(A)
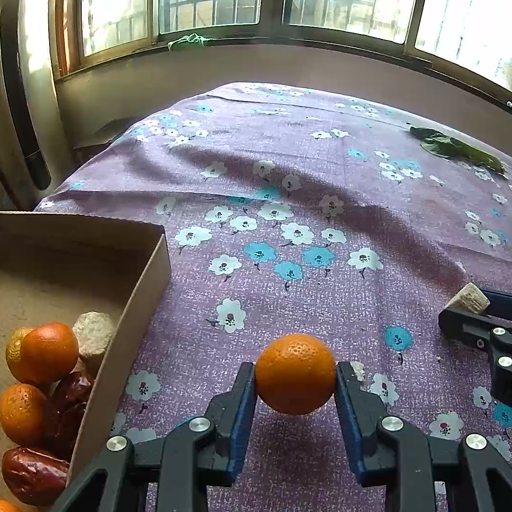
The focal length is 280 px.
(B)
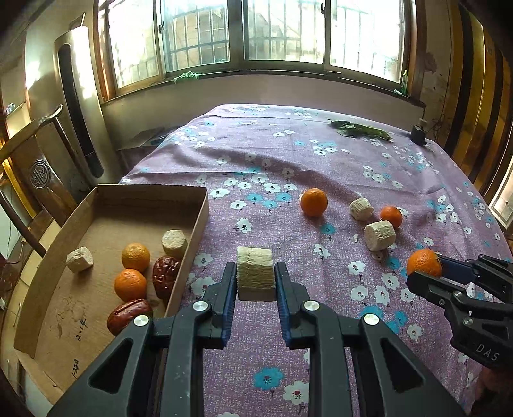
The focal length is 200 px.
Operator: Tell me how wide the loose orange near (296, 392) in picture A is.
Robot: Maybe 32mm.
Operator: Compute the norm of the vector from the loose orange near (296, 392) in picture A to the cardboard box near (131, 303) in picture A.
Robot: 89mm
